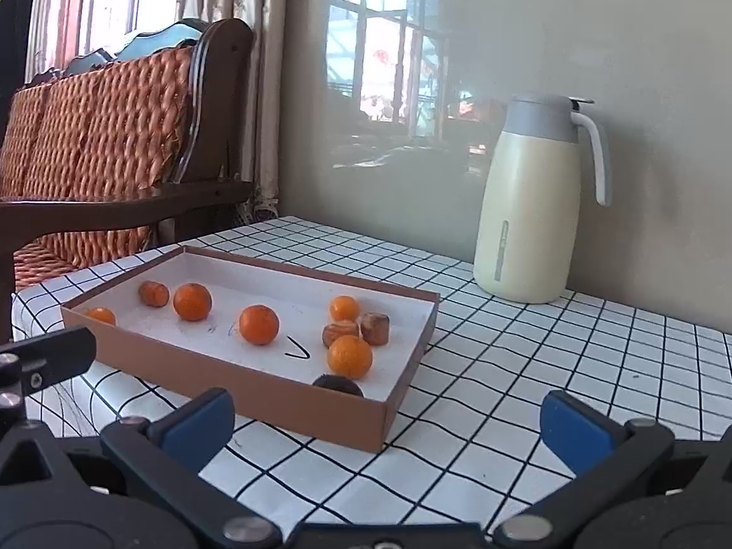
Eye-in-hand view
Q1. Using top-left origin pixel coordinates, which of the smooth orange at x=257, y=321 or the jug has the maximum vertical coordinate?
A1. the smooth orange

Q2. Is the part of the box at x=151, y=344 lost if only the right half of the frame is kept?
A2. yes

Q3. Taking the top-left corner as the origin, which would have the minimum y pixel coordinate, the smooth orange at x=257, y=321 or the jug?
A3. the jug

Q4. If this image were projected onto a see-through screen, is the jug on the right or left for viewers on the projector's side?
A4. right

Q5. A person faces the camera. To push the jug toward the smooth orange at x=257, y=321, which way should they slide it, their left or right?
A5. right

